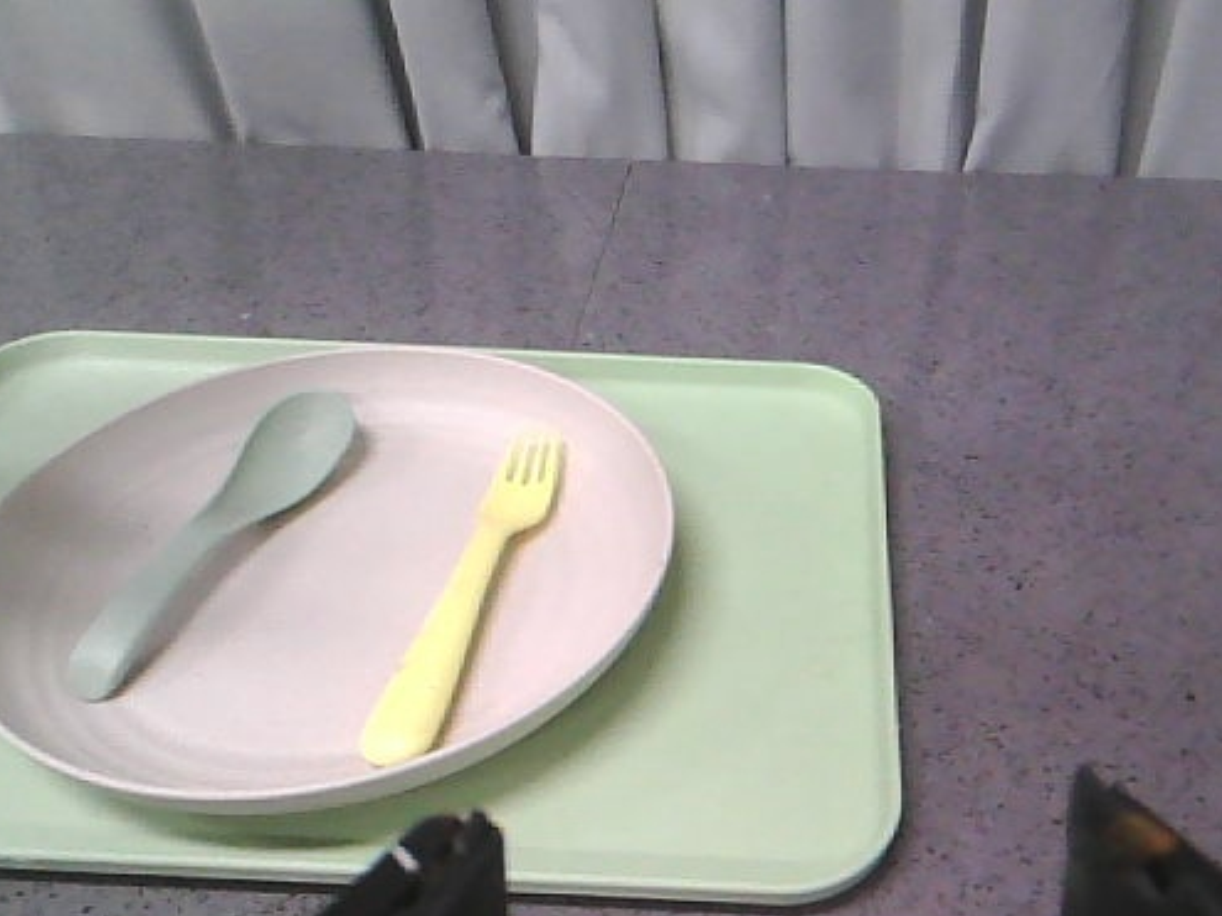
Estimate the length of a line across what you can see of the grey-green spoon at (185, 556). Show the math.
Physical size ≈ 14.9 cm
Endpoints: (67, 677), (342, 398)
Size in the image = sqrt((342 - 67)^2 + (677 - 398)^2) = 392 px
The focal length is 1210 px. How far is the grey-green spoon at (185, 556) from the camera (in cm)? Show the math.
Distance from the camera = focal length * physical size / size in the image = 1210 * 14.9 / 392 = 46.0 cm
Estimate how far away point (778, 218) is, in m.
0.650
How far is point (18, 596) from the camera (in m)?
0.394
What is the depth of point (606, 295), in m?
0.586
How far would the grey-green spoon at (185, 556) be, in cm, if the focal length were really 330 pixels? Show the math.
Distance from the camera = focal length * physical size / size in the image = 330 * 14.9 / 392 = 12.5 cm
